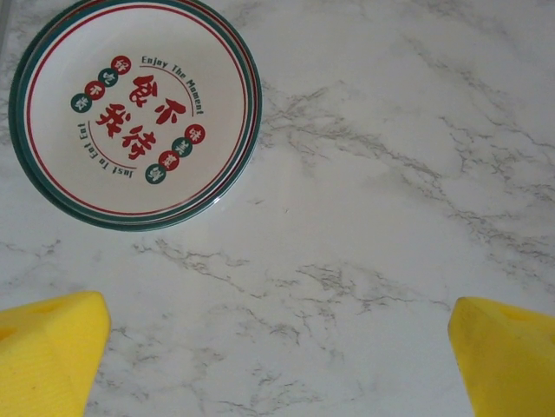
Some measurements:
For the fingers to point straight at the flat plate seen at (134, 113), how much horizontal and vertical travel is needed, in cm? Left 11.9 cm and up 0.4 cm
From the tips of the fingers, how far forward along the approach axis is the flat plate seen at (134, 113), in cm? 20.4 cm
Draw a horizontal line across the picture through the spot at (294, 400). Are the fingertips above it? Yes
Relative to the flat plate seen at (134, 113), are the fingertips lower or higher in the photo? Lower
